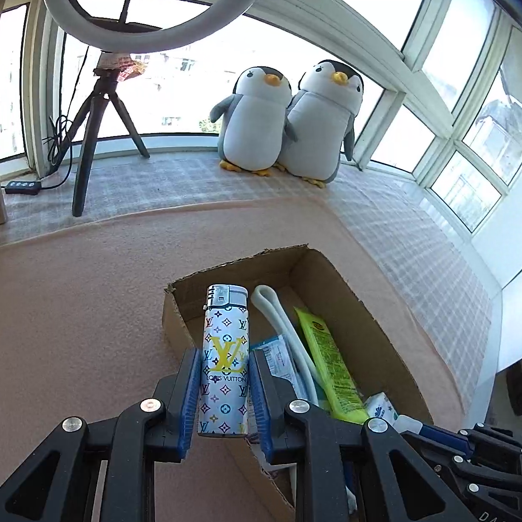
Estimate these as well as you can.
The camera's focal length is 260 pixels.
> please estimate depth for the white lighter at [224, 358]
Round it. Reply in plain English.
The z-distance from the camera to the white lighter at [224, 358] is 12 cm.
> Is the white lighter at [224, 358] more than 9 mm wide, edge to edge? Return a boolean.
true
